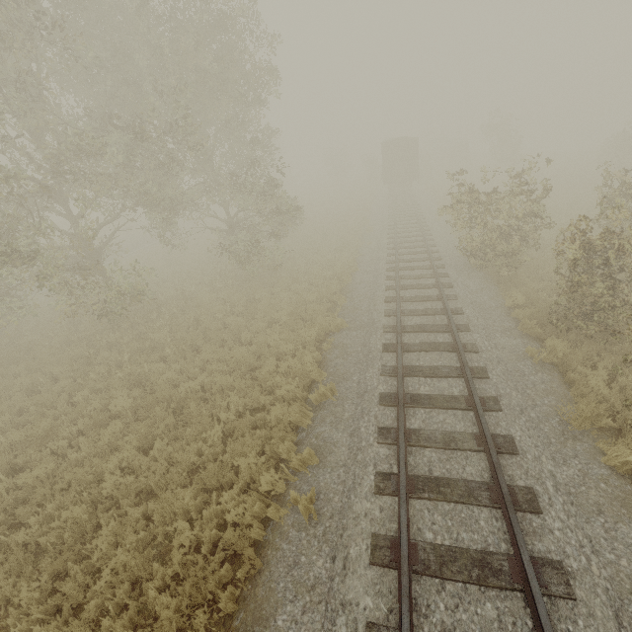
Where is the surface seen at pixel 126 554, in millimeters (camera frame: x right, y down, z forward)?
(-3151, 3974, 5266)

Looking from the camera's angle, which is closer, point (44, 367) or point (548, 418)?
point (548, 418)

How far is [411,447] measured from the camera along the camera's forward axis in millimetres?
6082

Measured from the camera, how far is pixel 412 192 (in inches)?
1266

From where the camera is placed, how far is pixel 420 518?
495 cm

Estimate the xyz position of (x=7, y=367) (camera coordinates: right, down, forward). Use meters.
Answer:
(-11.46, 1.93, 11.73)

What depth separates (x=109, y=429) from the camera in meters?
7.68

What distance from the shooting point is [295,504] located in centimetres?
555

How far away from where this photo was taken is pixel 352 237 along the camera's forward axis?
67.5 feet

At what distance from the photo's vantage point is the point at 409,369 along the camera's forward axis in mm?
8008

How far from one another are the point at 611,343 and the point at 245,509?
10.3m

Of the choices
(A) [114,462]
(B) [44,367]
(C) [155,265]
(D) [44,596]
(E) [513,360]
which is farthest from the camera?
(C) [155,265]

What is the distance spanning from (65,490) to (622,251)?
1362 centimetres

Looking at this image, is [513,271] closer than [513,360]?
No

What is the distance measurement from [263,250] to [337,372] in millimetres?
9239

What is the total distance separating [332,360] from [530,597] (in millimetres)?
6137

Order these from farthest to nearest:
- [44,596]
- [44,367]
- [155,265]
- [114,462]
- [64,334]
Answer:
[155,265], [64,334], [44,367], [114,462], [44,596]

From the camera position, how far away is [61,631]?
4.66m

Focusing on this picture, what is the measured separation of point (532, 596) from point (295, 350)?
802 centimetres

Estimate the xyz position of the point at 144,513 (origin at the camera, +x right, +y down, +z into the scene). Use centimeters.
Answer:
(-343, 396, 632)

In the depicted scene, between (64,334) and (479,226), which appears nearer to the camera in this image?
(479,226)

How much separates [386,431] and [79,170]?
12029 millimetres

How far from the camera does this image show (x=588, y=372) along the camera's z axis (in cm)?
757
